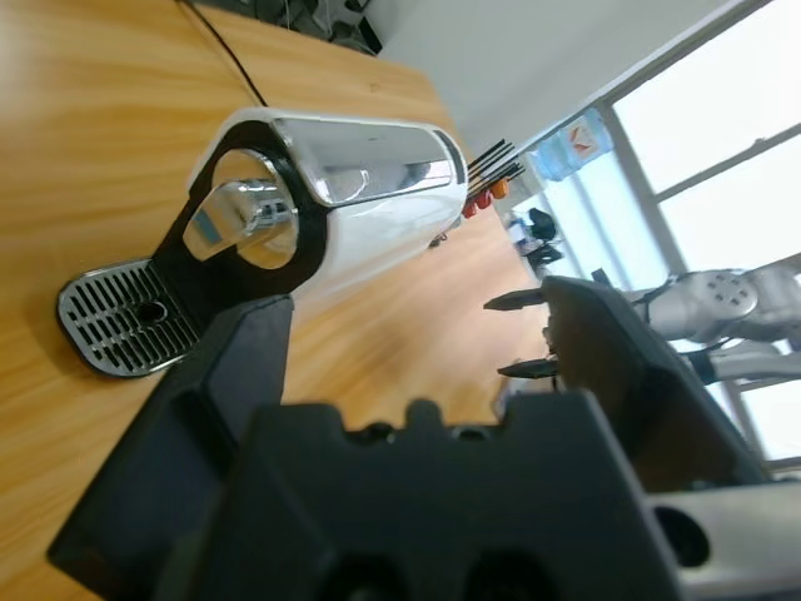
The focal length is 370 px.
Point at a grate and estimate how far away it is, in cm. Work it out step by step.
Location: (129, 328)
Edge pixels: (92, 272), (156, 369)
Size in pixels = √((156 - 92)² + (369 - 272)²) = 116 px
True size ≈ 8.2 cm
Depth = focal length · true size / size in pixels = 370 · 8.2 / 116 = 26.2 cm
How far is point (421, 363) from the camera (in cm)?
54.3
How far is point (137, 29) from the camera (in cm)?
37.9
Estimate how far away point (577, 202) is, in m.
2.218
